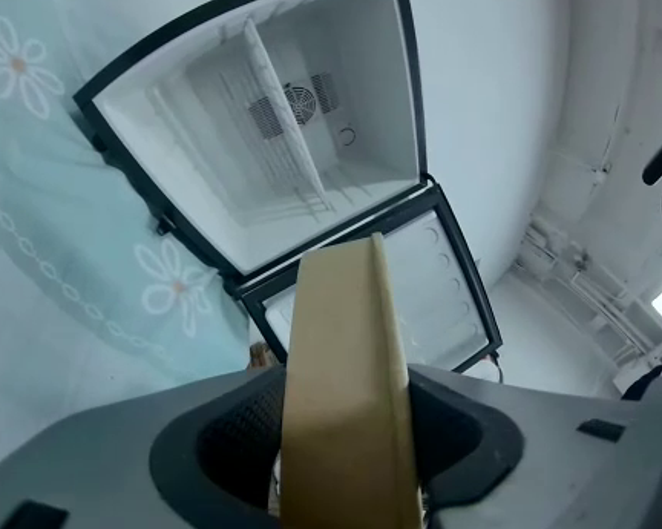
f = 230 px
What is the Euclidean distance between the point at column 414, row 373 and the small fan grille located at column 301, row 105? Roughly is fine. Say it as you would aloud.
five hundred twenty-three millimetres

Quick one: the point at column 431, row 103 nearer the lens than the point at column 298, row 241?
no

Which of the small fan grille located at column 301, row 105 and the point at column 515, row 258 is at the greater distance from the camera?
the point at column 515, row 258

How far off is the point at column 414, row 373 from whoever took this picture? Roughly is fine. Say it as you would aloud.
ninety-eight millimetres

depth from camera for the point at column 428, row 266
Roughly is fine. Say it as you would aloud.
four hundred forty-nine millimetres

